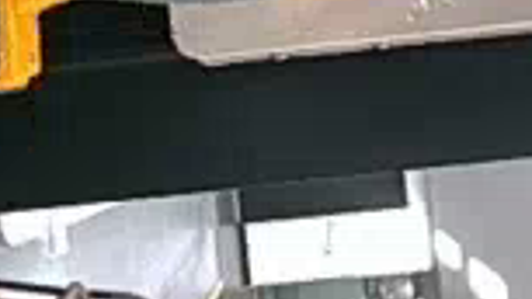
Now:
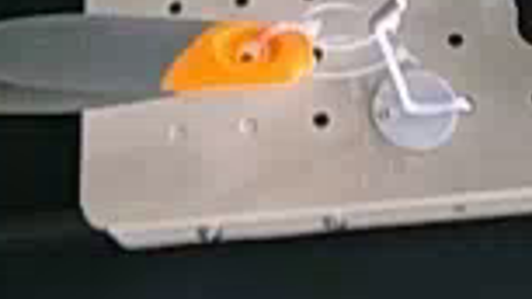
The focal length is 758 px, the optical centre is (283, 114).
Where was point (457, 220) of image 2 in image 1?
[476, 39]
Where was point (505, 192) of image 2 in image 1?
[521, 24]
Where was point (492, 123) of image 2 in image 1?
out of view
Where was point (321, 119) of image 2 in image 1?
out of view
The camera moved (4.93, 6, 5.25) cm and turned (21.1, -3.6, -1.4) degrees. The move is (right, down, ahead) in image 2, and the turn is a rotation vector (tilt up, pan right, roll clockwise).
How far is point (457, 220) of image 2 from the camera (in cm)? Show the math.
Same point in image 1: (476, 39)
Lens distortion: small
With the camera's turn undone = (476, 39) rotated by (-21.1, 3.6, 1.4) degrees = (534, 331)
Disparity in y = 331 - 220 = 111 px
Pixels from centre = 331 - 114 = 217 px
Depth = (focal length · move down - pixels from centre · move ahead) / disparity = (758 · 6 - 217 · 5.25) / 111 = (4548 - 1139.25) / 111 = 3408.75 / 111 = 30.7 cm
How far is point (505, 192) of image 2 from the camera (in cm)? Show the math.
Same point in image 1: (521, 24)
Lens distortion: small
With the camera's turn undone = (521, 24) rotated by (-21.1, 3.6, 1.4) degrees = (581, 316)
Disparity in y = 316 - 192 = 124 px
Pixels from centre = 316 - 114 = 202 px
Depth = (focal length · move down - pixels from centre · move ahead) / disparity = (758 · 6 - 202 · 5.25) / 124 = (4548 - 1060.5) / 124 = 3487.5 / 124 = 28.1 cm
